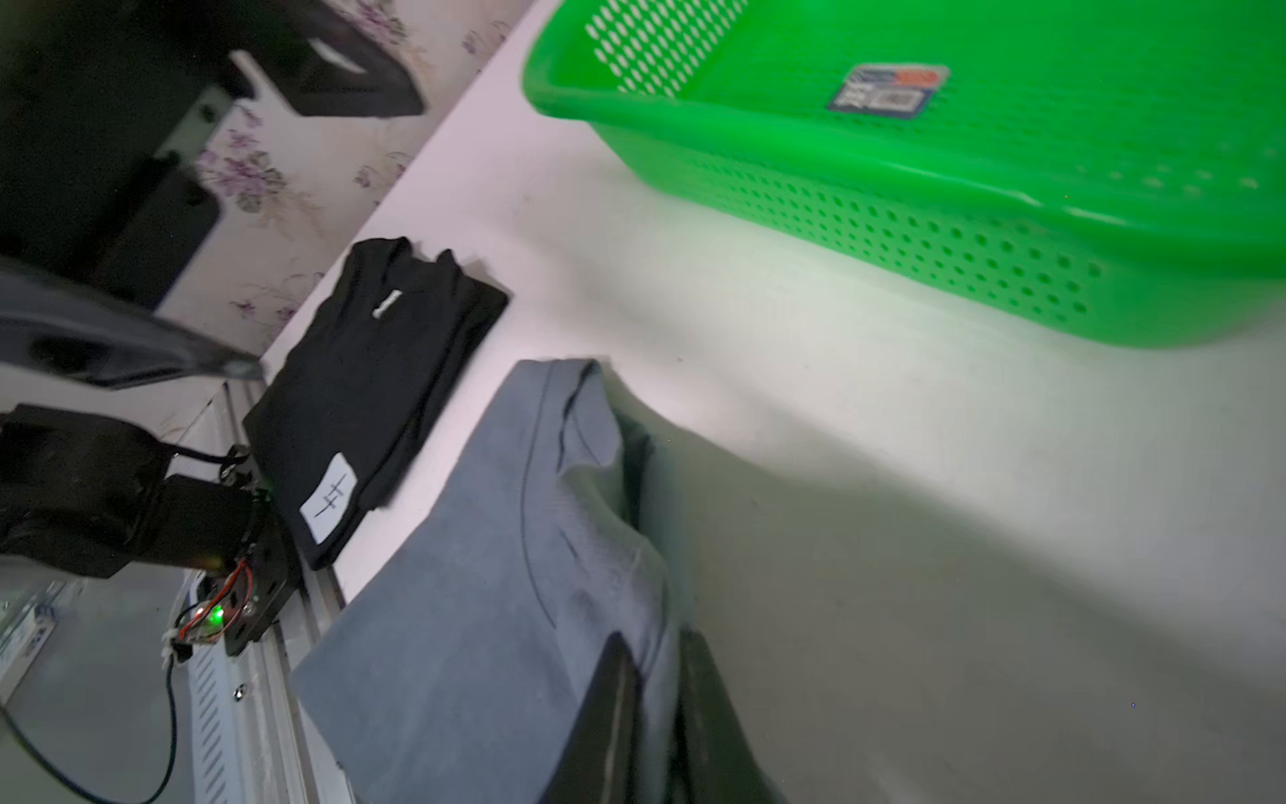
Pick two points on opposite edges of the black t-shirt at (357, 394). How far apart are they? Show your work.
Actual span ~ 23.9 cm
Opposite edges: (281, 516), (448, 250)
Apparent span = sqrt((448 - 281)**2 + (516 - 250)**2) = 314 px
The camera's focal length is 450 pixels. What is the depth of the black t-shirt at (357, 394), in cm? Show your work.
Depth = focal length * actual span / apparent span = 450 * 23.9 / 314 = 34.3 cm
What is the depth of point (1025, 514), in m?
0.153
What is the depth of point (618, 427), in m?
0.231
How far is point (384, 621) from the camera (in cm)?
25.4
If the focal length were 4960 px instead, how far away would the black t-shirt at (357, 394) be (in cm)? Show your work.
Depth = focal length * actual span / apparent span = 4960 * 23.9 / 314 = 377.5 cm
